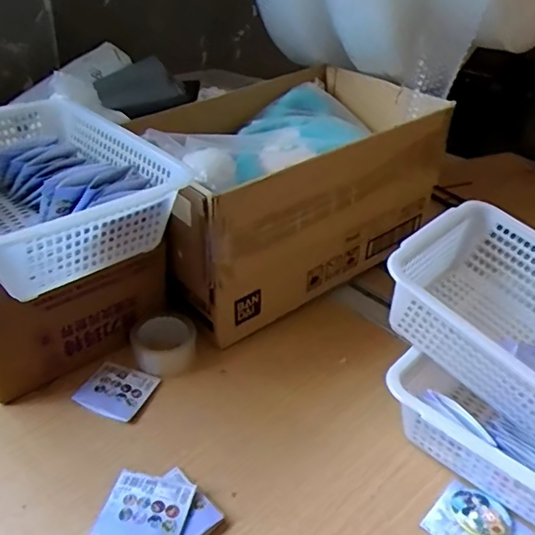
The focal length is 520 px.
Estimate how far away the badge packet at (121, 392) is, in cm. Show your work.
Edge pixels: (72, 399), (160, 379)
Physical size ≈ 12.3 cm
Size in the image = √((160 - 72)² + (399 - 379)²) = 90 px
Depth = focal length · physical size / size in the image = 520 · 12.3 / 90 = 71.1 cm
